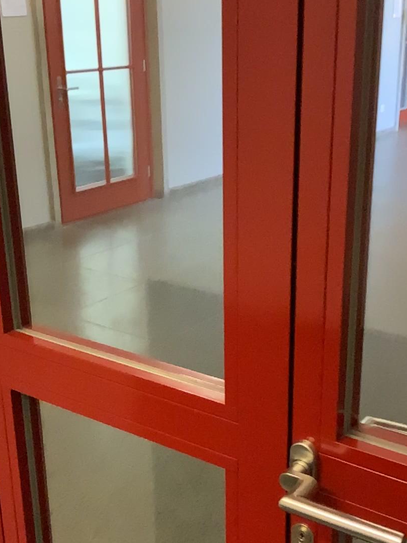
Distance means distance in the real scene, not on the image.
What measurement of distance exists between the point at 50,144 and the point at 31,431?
1.96 feet

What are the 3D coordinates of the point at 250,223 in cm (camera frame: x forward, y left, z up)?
(87, -5, 5)

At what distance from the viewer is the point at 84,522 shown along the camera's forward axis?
185cm

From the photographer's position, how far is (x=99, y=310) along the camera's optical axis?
183cm

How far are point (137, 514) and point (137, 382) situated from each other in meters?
1.16

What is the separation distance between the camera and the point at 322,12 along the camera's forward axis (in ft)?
2.44

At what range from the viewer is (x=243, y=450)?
970 mm

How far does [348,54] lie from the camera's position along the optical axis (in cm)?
76

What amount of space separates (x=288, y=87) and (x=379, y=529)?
459mm

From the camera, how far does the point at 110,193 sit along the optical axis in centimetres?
178

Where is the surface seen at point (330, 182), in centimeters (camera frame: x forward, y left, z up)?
(79, -12, 9)

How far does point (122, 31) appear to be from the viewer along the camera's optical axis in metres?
1.71

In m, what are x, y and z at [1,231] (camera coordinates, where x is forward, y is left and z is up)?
(1.18, 0.29, 0.06)

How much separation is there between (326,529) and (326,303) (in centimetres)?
29

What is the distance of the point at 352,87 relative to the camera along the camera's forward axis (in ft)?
2.52

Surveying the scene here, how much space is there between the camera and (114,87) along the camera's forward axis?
5.66 feet

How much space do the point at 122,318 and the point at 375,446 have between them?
1058 mm
